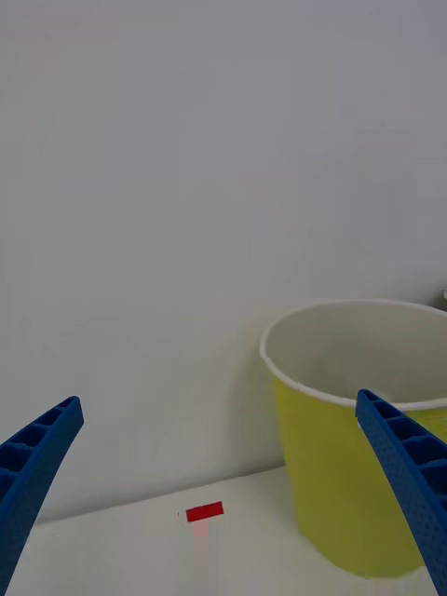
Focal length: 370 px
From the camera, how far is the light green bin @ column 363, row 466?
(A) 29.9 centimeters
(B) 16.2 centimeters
(A) 29.9 centimeters
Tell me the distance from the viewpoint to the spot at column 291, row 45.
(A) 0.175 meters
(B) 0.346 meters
(B) 0.346 meters
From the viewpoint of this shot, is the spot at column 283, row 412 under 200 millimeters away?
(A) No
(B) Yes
(A) No
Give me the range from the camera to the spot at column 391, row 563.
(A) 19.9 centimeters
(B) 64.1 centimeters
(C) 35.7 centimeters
(C) 35.7 centimeters
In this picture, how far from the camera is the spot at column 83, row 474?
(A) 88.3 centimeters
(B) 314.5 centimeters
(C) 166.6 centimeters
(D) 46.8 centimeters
(D) 46.8 centimeters
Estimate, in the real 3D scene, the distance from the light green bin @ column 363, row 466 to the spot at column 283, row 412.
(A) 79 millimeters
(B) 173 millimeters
(A) 79 millimeters
